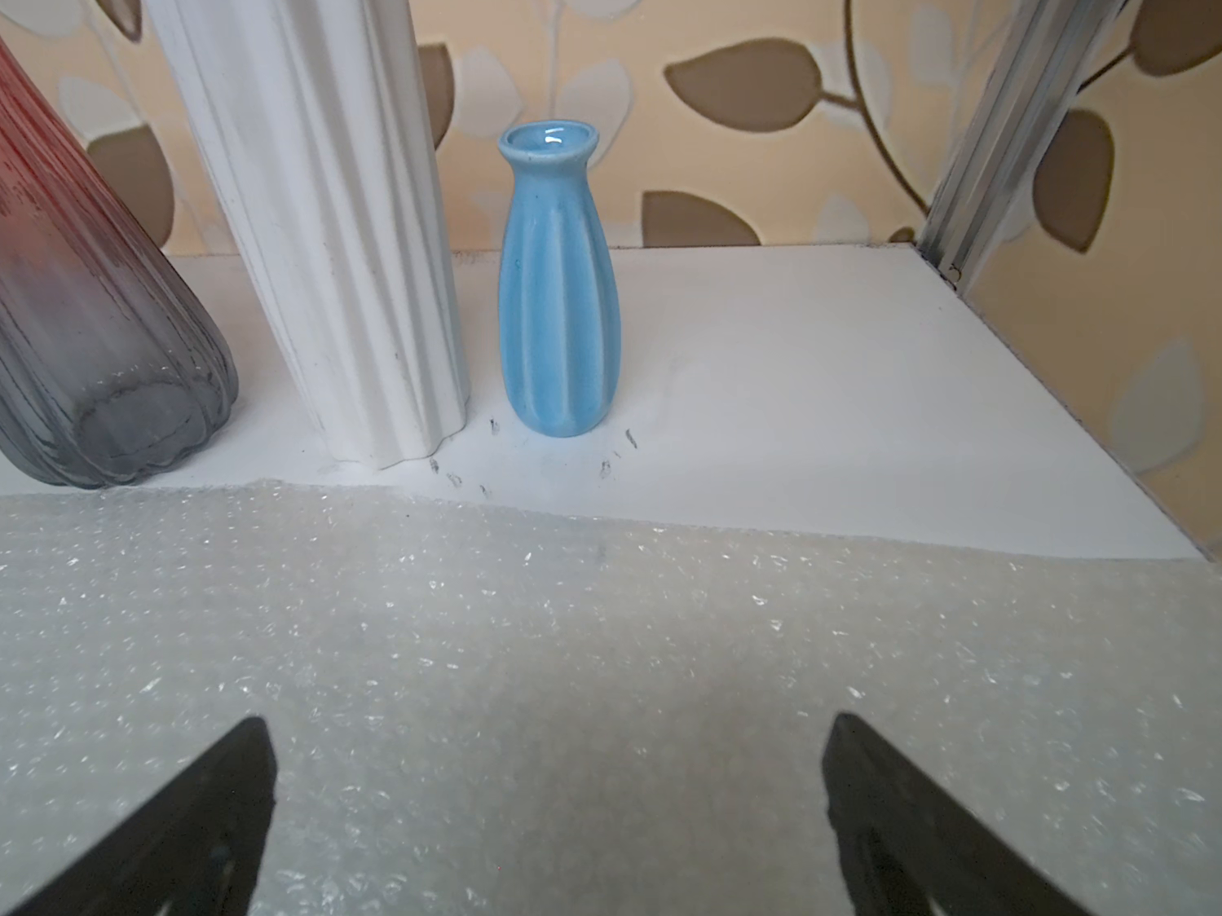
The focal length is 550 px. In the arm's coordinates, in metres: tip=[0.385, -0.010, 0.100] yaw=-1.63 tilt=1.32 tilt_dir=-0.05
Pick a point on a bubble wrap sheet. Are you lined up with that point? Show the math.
Bubble wrap sheet: at (547, 701)
Going straight down, the gripper lands at: (551, 894)
Offset right in the picture ≈ 0.000 m
Offset up in the picture ≈ 0.051 m
Picture right, in the arm's axes = (cos(yaw), sin(yaw)) = (cos(-1.63), sin(-1.63)) = (-0.059, -0.998)
Picture up, in the arm's axes = (-sin(yaw), cos(yaw)) = (0.998, -0.059)
Move = offset right · picture right + offset up · picture up = 0.000 · (-0.059, -0.998) + 0.051 · (0.998, -0.059) = (0.051, -0.003) m
Goal = tip + move = (0.385, -0.010) + (0.051, -0.003) = (0.436, -0.013) m
Distance to move = √(0.051² + (-0.003)²) = 0.051 m
Lined up (within 0.02 m)? 0.051 ≥ 0.02, so no
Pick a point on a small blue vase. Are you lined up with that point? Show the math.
Small blue vase: at (558, 276)
Going straight down, the gripper lands at: (551, 894)
Offset right in the picture ≈ 0.007 m
Offset up in the picture ≈ 0.178 m
Picture right, in the arm's axes = (cos(yaw), sin(yaw)) = (cos(-1.63), sin(-1.63)) = (-0.059, -0.998)
Picture up, in the arm's axes = (-sin(yaw), cos(yaw)) = (0.998, -0.059)
Move = offset right · picture right + offset up · picture up = 0.007 · (-0.059, -0.998) + 0.178 · (0.998, -0.059) = (0.177, -0.017) m
Goal = tip + move = (0.385, -0.010) + (0.177, -0.017) = (0.562, -0.027) m
Distance to move = √(0.177² + (-0.017)²) = 0.178 m
Lined up (within 0.02 m)? 0.178 ≥ 0.02, so no
